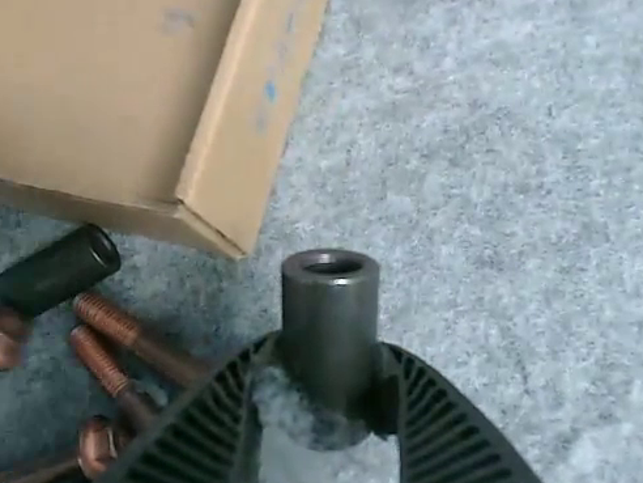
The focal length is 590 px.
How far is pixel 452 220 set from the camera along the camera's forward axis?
186 millimetres

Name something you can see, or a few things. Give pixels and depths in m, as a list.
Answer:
- dark sleeve (331,308): 0.105 m

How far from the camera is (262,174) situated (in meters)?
0.185

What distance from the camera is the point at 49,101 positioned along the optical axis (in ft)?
0.722

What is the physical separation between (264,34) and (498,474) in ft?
0.423

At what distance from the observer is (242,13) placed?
158 mm

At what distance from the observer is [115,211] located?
164 millimetres

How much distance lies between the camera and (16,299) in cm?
19.1

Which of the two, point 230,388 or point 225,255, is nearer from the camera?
point 230,388

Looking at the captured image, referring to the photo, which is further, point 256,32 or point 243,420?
point 256,32

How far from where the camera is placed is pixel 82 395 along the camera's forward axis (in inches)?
7.59

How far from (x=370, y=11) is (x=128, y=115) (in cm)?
9.3

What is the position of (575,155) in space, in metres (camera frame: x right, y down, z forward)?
(0.081, -0.028, 0.184)

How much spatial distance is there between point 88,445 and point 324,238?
0.299ft

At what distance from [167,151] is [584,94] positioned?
0.463 feet

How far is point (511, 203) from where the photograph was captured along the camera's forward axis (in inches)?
7.23

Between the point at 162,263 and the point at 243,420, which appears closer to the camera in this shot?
the point at 243,420

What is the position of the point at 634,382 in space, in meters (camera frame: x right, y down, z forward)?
(0.090, 0.041, 0.165)
